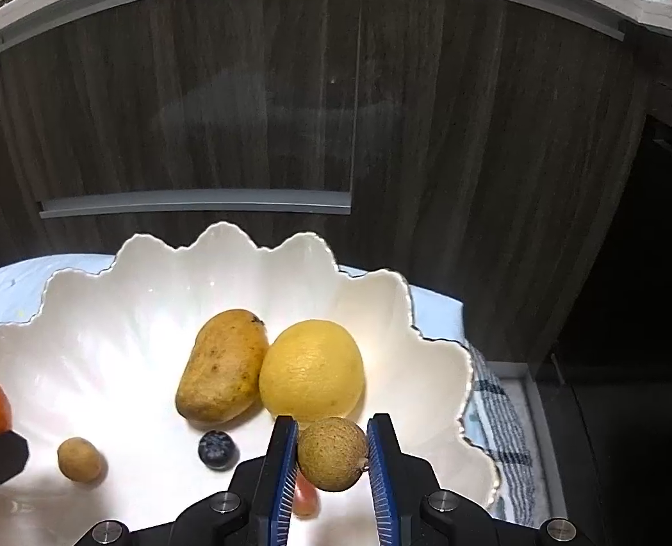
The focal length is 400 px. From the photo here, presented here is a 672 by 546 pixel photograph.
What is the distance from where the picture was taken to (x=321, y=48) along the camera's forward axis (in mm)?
438

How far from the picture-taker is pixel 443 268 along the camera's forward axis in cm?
63.0

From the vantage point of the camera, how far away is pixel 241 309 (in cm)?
23.4

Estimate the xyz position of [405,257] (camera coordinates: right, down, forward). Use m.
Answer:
(0.111, -0.026, 0.622)

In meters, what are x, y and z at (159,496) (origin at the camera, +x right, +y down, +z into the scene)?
(-0.094, 0.115, 0.169)

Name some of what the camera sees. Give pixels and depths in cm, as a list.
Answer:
- small brown longan [332,454]: 10.0 cm

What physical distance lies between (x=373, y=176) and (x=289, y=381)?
0.413m

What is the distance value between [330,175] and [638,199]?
439 mm

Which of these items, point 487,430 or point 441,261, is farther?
point 441,261

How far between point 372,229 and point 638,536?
59.2 centimetres

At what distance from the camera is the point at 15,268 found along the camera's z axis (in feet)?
1.090

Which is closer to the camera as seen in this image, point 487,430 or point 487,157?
point 487,430

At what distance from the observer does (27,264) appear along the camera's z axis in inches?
13.31

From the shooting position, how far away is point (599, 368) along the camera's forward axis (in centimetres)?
50.1

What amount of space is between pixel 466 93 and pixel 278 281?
377 millimetres

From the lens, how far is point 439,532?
63 mm

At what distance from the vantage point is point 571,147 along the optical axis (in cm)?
47.6

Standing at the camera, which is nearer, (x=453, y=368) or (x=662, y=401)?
(x=453, y=368)
